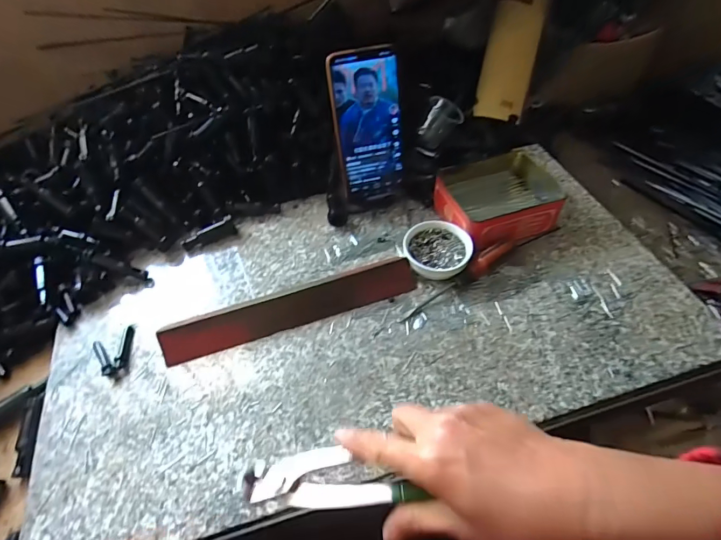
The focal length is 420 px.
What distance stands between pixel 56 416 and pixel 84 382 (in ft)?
0.115

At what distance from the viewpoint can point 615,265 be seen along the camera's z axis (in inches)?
18.56

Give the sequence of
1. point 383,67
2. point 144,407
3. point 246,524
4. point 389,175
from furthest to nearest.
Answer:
point 389,175
point 383,67
point 144,407
point 246,524

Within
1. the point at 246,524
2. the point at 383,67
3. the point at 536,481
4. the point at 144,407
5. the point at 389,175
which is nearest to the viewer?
the point at 536,481

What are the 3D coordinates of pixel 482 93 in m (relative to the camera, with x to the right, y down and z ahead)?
(0.184, -0.267, 0.640)

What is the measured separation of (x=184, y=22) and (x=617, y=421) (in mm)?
980

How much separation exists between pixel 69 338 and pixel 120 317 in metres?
0.053

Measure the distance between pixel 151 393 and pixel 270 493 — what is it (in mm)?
176

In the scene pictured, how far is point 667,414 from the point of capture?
71.7cm

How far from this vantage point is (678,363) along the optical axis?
392 millimetres

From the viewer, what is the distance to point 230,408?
37.6cm

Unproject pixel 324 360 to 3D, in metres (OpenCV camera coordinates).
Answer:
(-0.035, 0.087, 0.404)

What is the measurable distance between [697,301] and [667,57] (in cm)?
48.3

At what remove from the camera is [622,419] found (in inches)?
30.70

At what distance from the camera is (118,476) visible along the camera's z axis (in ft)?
1.123

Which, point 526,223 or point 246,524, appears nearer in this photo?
point 246,524

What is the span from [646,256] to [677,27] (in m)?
0.451

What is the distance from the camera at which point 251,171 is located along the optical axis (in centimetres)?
52.4

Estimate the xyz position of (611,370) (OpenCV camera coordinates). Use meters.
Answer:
(0.230, 0.092, 0.390)

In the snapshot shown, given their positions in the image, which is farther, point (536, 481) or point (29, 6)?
point (29, 6)

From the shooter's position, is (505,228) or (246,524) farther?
(505,228)

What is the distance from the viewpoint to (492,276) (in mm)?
462

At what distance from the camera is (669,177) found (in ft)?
1.876
